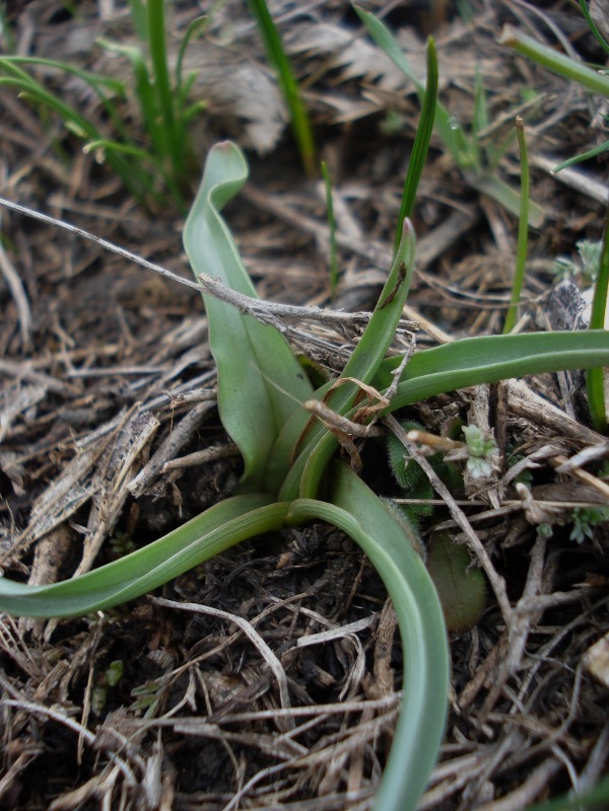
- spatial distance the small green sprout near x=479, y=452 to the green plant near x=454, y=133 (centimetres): 10.5
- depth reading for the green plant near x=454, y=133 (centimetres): 23.8
